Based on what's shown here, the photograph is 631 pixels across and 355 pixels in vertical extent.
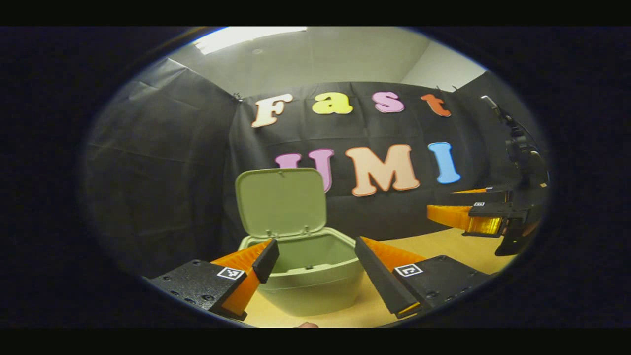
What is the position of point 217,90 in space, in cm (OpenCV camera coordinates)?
(-69.2, -70.4, 75.8)

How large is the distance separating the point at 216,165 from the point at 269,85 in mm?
1036

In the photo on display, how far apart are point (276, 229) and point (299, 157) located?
537 millimetres

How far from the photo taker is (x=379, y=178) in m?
0.707

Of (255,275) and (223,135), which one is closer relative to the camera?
(255,275)

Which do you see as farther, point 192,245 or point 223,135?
point 223,135

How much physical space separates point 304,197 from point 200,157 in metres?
0.661

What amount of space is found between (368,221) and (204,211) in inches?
33.01

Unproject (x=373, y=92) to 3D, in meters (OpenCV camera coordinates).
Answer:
(0.374, -0.637, 0.810)

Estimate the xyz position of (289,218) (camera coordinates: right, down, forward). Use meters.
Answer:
(-0.059, 0.100, 0.339)

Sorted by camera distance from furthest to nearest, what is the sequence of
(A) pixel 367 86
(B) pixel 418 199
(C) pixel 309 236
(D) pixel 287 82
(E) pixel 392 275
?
(D) pixel 287 82
(A) pixel 367 86
(B) pixel 418 199
(C) pixel 309 236
(E) pixel 392 275

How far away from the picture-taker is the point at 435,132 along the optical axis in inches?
25.76

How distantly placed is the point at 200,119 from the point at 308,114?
63.7cm

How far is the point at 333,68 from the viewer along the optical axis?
115.3 cm

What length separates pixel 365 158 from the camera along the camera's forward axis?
0.727m

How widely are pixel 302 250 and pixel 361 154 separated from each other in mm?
575

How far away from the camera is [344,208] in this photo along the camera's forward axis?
742 mm

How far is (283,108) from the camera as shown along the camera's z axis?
92.0 centimetres

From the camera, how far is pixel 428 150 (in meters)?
0.668

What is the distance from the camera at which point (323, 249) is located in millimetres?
353

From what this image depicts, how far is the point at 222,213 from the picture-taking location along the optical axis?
783mm

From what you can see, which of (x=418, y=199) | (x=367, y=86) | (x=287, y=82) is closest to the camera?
(x=418, y=199)

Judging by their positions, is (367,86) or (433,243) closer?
(433,243)
